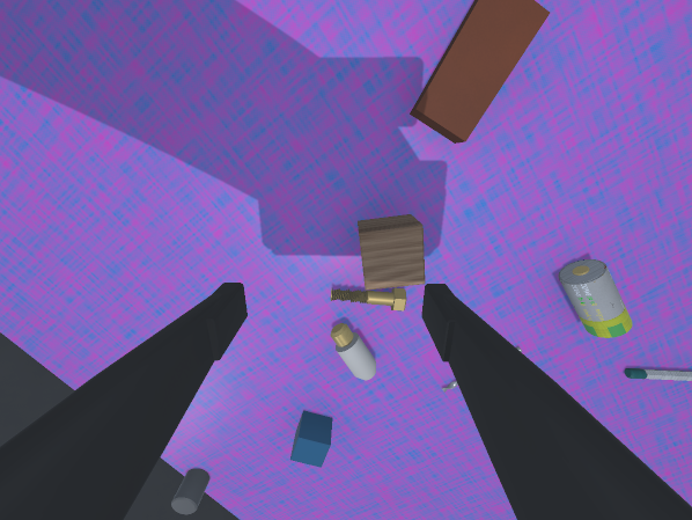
The estimated depth of the cube located at <311, 439> from the camera is 22.8 cm.
The block located at <391, 251> appears at a camera distance of 16.3 cm.
The depth of the cylinder located at <190, 491> is 25.9 cm.
The range from the camera to the battery located at <595, 298> is 18.3 cm.
Of the pencil located at <669, 374> and the spot at <638, 227>, the one in front from the camera's view is the spot at <638, 227>.
In this image, the depth of the bolt located at <373, 297> is roughly 20.0 cm.
The plug located at <353, 352> appears at a camera distance of 20.6 cm.
